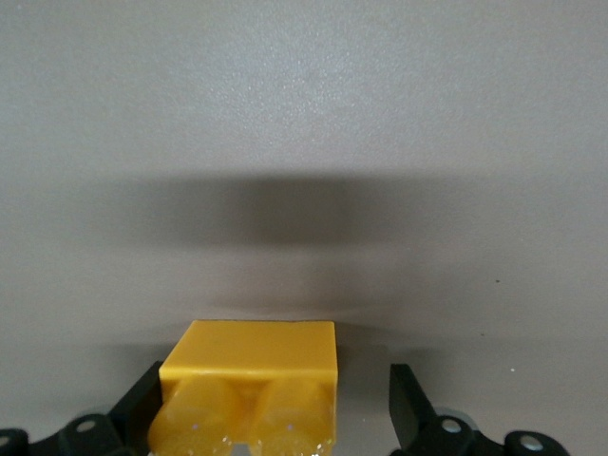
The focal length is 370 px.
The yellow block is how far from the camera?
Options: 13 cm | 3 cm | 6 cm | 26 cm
13 cm
